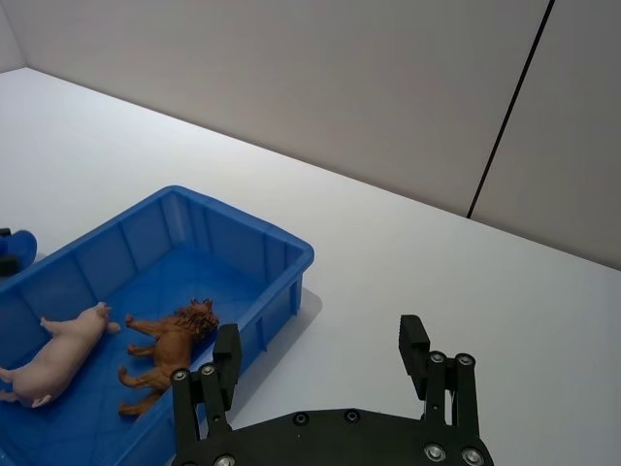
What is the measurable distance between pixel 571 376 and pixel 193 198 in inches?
14.71

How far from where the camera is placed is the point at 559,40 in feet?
1.134

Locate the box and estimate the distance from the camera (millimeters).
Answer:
[244,216], 356 millimeters

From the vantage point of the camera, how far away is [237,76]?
570 mm

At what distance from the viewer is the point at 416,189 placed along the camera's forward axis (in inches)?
19.98

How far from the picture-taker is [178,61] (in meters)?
0.615

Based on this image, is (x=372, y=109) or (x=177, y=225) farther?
(x=372, y=109)

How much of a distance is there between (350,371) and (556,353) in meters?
0.185

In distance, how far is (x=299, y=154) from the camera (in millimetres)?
582

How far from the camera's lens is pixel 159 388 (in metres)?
0.282

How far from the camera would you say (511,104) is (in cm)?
39.5

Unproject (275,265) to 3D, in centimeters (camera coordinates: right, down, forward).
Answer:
(-3.1, 3.0, 35.9)

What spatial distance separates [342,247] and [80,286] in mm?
261

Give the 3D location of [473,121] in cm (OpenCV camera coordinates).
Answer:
(18.4, -12.5, 42.4)

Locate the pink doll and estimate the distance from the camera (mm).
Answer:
(58, 354), 285 mm

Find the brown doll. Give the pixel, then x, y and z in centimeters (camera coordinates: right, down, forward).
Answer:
(170,344), at (-10.9, 8.7, 29.9)

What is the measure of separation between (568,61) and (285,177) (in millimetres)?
342

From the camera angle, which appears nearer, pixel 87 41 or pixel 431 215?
pixel 431 215

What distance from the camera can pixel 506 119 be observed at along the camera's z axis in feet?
1.332

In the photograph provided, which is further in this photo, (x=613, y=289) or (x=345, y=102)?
(x=345, y=102)
